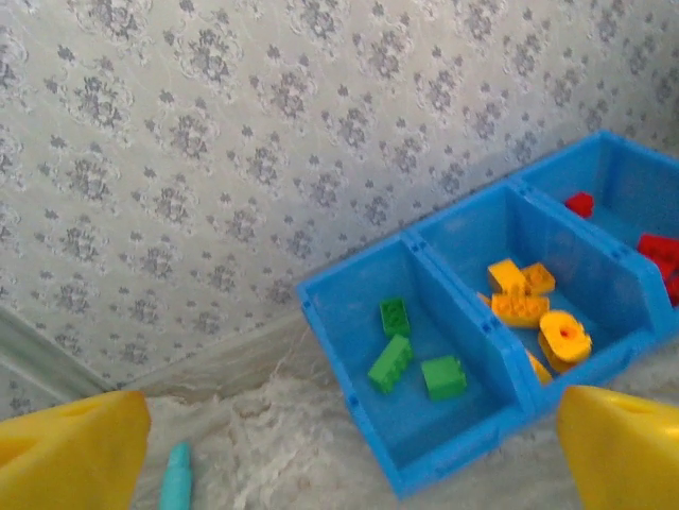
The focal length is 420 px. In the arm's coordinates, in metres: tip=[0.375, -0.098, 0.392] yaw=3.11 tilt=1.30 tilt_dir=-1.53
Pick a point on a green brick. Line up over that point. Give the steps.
Green brick: at (444, 374)
Where the gripper would land: below the image
Offset right in the image ≈ 0.018 m
Offset up in the image ≈ 0.207 m
Image right, in the arm's axes = (cos(yaw), sin(yaw)) = (cos(3.11), sin(3.11)) = (-1.000, 0.032)
Image up, in the arm's axes = (-sin(yaw), cos(yaw)) = (-0.032, -1.000)
Move = offset right × image right + offset up × image up = 0.018 × (-1.000, 0.032) + 0.207 × (-0.032, -1.000) = (-0.025, -0.206) m
New position = tip + move = (0.375, -0.098) + (-0.025, -0.206) = (0.350, -0.304) m
Distance to move = √((-0.025)² + (-0.206)²) = 0.208 m
Already lined up (within 0.02 m)? 0.208 ≥ 0.02, so no
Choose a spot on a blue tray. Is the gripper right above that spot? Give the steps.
Blue tray: at (432, 265)
Where the gripper would land: below the image
Offset right in the image ≈ 0.029 m
Offset up in the image ≈ 0.295 m
Image right, in the arm's axes = (cos(yaw), sin(yaw)) = (cos(3.11), sin(3.11)) = (-1.000, 0.032)
Image up, in the arm's axes = (-sin(yaw), cos(yaw)) = (-0.032, -1.000)
Move = offset right × image right + offset up × image up = 0.029 × (-1.000, 0.032) + 0.295 × (-0.032, -1.000) = (-0.038, -0.294) m
New position = tip + move = (0.375, -0.098) + (-0.038, -0.294) = (0.337, -0.392) m
Distance to move = √((-0.038)² + (-0.294)²) = 0.296 m
Lined up (within 0.02 m)? 0.296 ≥ 0.02, so no
